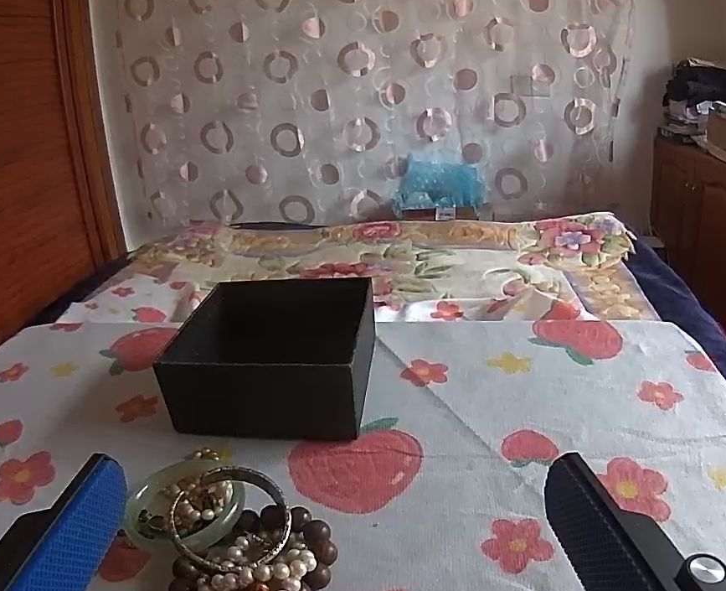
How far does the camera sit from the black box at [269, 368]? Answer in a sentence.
The depth of the black box at [269, 368] is 29.2 cm.

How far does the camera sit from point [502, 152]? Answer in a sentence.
The depth of point [502, 152] is 205.5 cm.

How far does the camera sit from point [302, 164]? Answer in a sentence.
The depth of point [302, 164] is 215.9 cm.

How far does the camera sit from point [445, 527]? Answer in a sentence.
The depth of point [445, 527] is 24.2 cm.

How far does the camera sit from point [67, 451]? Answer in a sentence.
The depth of point [67, 451] is 30.7 cm.

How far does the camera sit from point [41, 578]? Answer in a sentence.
The depth of point [41, 578] is 6.3 cm.

